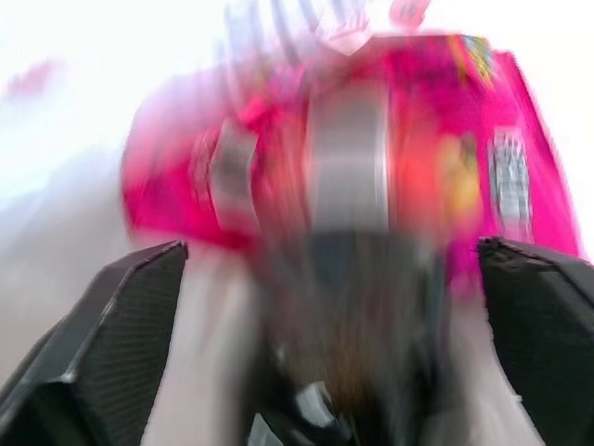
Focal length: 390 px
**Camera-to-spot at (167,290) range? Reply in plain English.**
88 millimeters, roughly.

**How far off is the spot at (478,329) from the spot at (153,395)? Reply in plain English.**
Roughly 74 millimeters.

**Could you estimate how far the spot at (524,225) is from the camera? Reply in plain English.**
102 millimeters.

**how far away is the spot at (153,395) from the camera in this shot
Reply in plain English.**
About 79 millimeters from the camera.

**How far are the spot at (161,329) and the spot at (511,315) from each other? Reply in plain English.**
They're about 75 millimeters apart.

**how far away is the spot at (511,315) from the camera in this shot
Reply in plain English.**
I'd estimate 83 millimeters.

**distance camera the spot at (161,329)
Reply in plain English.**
The camera is 85 millimeters from the spot at (161,329).

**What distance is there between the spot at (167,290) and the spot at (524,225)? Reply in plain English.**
Straight line: 91 millimeters.

